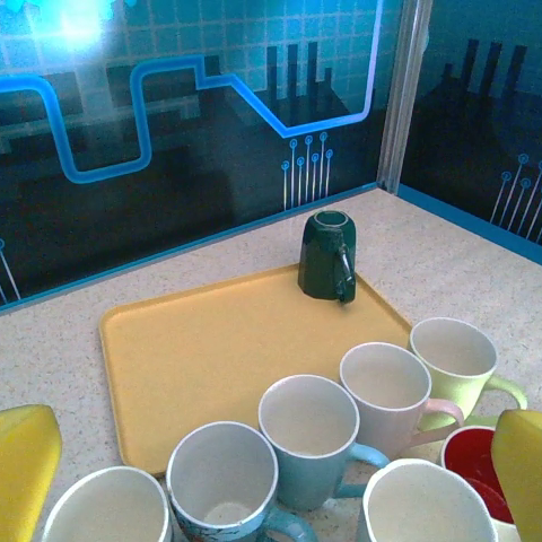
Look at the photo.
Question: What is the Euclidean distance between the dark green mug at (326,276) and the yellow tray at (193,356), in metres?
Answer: Looks like 0.213 metres.

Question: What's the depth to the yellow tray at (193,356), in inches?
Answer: Maybe 21.5 inches.

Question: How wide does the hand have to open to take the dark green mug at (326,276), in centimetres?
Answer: Looks like 7.5 centimetres.

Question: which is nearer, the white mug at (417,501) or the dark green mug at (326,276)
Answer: The white mug is closer.

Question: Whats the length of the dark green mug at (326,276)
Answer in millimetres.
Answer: 125 millimetres, roughly.

